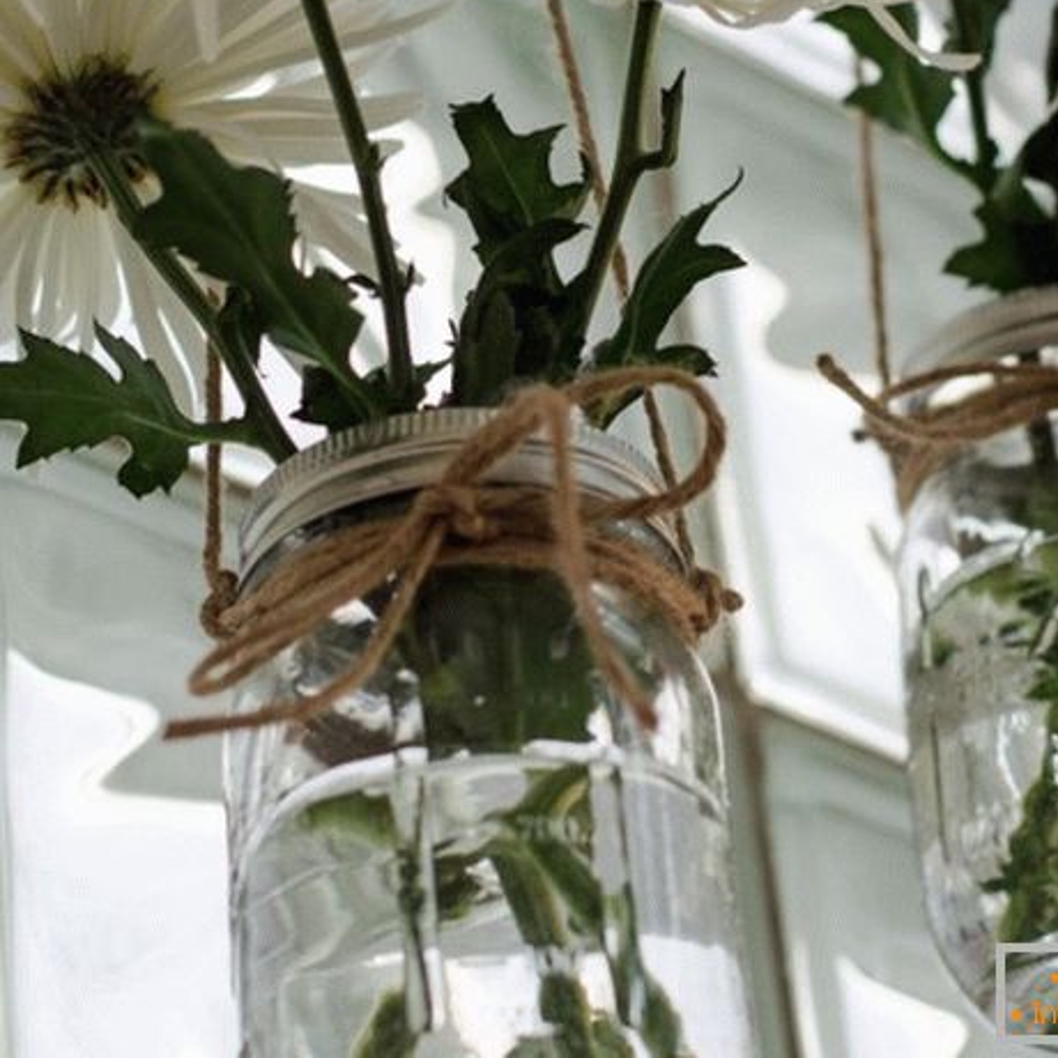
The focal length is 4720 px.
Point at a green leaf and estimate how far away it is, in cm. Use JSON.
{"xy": [511, 256], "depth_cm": 76.4}
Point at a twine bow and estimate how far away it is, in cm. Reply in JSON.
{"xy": [479, 541], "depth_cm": 72.4}
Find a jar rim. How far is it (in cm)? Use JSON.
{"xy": [405, 472], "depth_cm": 73.5}
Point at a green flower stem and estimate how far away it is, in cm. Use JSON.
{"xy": [350, 132], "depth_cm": 74.9}
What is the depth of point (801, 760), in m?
1.009
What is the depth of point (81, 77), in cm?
76.9
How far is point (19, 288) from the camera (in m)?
0.781
